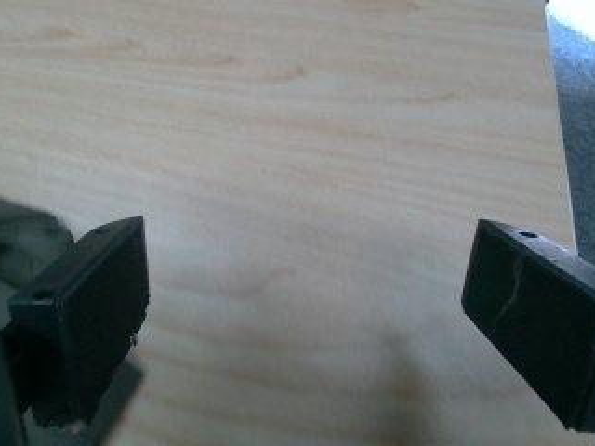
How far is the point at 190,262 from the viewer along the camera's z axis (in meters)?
0.130

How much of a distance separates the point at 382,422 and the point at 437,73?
0.146 m

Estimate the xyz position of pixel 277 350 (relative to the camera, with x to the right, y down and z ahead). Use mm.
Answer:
(-6, 37, 118)

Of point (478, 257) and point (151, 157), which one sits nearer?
point (478, 257)

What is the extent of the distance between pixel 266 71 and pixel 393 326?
12.1cm

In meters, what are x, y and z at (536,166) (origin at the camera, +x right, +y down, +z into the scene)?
(0.090, -0.021, 0.160)

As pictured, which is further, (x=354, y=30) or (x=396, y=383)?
(x=354, y=30)

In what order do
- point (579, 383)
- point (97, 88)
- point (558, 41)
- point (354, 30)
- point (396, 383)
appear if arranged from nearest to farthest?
point (579, 383) → point (396, 383) → point (97, 88) → point (354, 30) → point (558, 41)

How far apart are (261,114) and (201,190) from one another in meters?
0.044

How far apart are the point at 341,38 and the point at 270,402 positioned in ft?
0.536

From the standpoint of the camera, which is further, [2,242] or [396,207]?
[396,207]

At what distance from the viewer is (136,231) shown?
0.283 ft

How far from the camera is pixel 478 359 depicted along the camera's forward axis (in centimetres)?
12.1

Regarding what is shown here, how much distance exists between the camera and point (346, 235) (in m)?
0.140

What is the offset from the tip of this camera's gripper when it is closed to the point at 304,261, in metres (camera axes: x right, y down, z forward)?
(0.002, 0.006, 0.021)

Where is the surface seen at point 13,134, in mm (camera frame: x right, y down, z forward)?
(-115, -36, 154)

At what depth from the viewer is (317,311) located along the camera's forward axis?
0.125m

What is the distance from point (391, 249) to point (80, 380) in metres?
0.101

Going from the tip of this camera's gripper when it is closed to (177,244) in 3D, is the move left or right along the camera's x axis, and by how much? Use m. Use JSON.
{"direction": "left", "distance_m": 0.040}

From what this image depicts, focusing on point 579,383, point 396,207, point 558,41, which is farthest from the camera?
point 558,41

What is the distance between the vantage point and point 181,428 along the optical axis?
4.19 inches

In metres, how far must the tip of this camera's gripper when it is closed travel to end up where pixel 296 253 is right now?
0.022

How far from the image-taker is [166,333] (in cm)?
11.9

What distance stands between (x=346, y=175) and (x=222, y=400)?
0.289 ft

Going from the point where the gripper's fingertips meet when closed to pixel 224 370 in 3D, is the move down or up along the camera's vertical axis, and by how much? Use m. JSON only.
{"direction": "down", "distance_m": 0.036}

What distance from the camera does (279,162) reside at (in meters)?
0.154

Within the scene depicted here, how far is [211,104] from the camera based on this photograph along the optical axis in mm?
168
